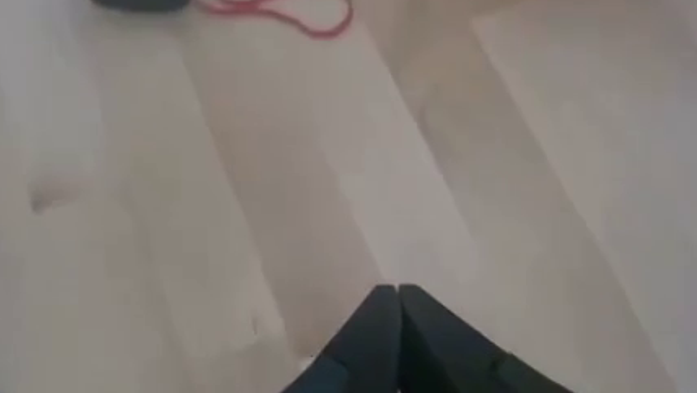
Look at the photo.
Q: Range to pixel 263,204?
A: about 9.7 in
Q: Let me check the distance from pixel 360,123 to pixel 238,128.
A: about 2.3 in
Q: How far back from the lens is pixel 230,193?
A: about 9.8 in
